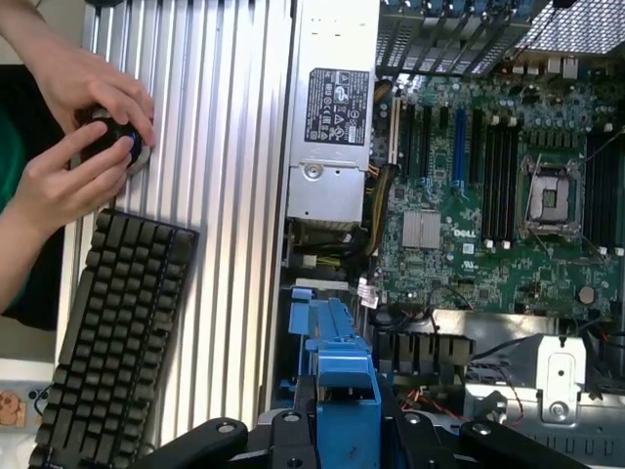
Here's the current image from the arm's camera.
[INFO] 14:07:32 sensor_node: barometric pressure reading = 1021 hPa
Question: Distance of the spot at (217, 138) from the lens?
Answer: approximately 19.3 in

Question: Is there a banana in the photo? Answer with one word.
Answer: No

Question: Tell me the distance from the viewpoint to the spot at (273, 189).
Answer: approximately 19.2 in

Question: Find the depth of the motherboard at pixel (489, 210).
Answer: approximately 18.0 in

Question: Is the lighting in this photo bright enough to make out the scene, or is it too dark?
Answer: Bright enough

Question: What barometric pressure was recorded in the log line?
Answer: 1021 hPa

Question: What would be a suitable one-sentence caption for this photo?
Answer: A blue gripper hovers over an open computer chassis while a person handles a small dark object near a keyboard.

